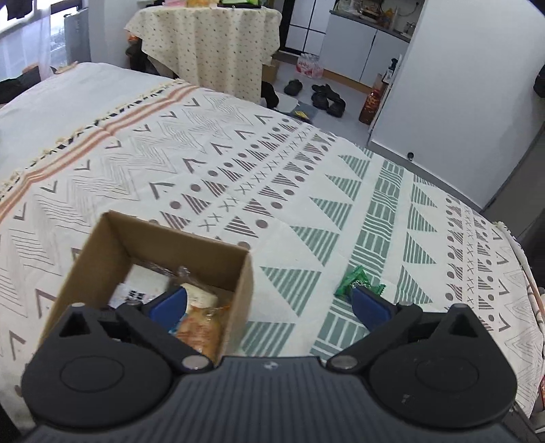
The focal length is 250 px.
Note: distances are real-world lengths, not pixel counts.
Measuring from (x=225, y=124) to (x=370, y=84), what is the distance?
2254 mm

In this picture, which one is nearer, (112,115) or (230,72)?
(112,115)

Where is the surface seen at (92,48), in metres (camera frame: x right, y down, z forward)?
(-1.168, -1.166, 1.026)

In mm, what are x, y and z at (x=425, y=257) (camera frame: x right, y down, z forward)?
(262, 51, 369)

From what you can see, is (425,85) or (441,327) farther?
(425,85)

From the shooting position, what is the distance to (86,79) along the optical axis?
0.636 metres

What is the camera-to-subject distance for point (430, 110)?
1095 mm

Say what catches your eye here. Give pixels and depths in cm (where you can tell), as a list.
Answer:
- open cardboard box (160, 252): 23.4 cm
- dark green packet (356, 281)
- patterned bedspread (307, 177): 44.6 cm
- dotted cloth (211, 44): 64.8 cm

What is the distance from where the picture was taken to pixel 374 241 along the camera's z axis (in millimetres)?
373

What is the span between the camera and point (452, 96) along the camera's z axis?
0.960m

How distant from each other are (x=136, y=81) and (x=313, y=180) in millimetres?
656

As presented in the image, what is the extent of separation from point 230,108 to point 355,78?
2196 mm

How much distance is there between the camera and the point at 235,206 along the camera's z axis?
0.369 m

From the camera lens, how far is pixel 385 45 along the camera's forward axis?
1.737m

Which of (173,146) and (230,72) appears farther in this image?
(230,72)

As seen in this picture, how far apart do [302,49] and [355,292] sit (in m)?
3.332

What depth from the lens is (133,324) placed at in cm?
7.3

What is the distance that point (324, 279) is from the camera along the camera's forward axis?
314 millimetres
